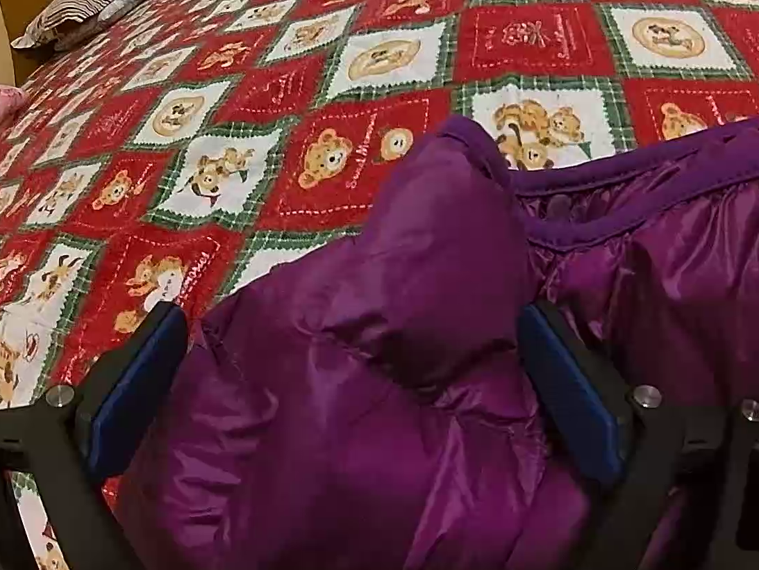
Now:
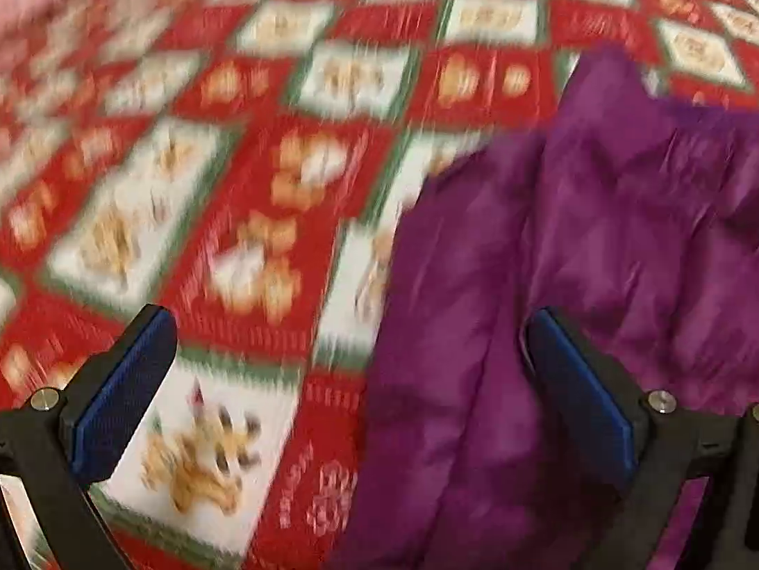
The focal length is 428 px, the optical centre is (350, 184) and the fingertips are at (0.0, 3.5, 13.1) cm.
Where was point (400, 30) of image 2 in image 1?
[280, 100]
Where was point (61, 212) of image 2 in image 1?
out of view
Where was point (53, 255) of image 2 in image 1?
out of view
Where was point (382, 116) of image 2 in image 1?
[228, 220]
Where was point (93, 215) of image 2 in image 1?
out of view
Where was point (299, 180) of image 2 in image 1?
[142, 308]
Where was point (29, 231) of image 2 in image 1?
out of view
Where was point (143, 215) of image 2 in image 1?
[21, 348]
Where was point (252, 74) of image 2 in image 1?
[138, 174]
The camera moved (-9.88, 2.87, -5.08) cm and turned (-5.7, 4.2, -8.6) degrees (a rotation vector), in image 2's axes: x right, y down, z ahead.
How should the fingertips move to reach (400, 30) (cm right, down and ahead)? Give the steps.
Same point in image 1: (280, 100)
Lens distortion: small
With the camera's turn undone = (280, 100) rotated by (5.7, -4.2, 8.6) degrees = (262, 41)
Parallax in x = 262 - 400 = -138 px
Pixels from centre = 262 - 350 = -88 px
Depth = (focal length * move right - pixels from centre * move ahead) / parallax = (428 * (-9.88) - (-88) * (-5.08)) / (-138) = (-4228.64 - 447.04) / (-138) = -4675.68 / (-138) = 33.9 cm
Right of the camera ~ 4.1 cm
Down from the camera ~ -12.7 cm
Offset = (right, down, depth) - fingertips = (4.1, -12.7, 33.9) - (0.0, 3.5, 13.1) = (4.1, -16.2, 20.8) cm
Between the fingers? no
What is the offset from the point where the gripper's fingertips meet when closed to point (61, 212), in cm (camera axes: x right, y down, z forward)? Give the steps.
Same point in image 1: out of view, so can't triangulate
Depth ~ 24.3 cm
Right of the camera ~ -19.7 cm
Down from the camera ~ 1.9 cm
Offset = (right, down, depth) - fingertips = (-19.7, 1.9, 24.3) - (0.0, 3.5, 13.1) = (-19.7, -1.6, 11.2) cm
Between the fingers? no
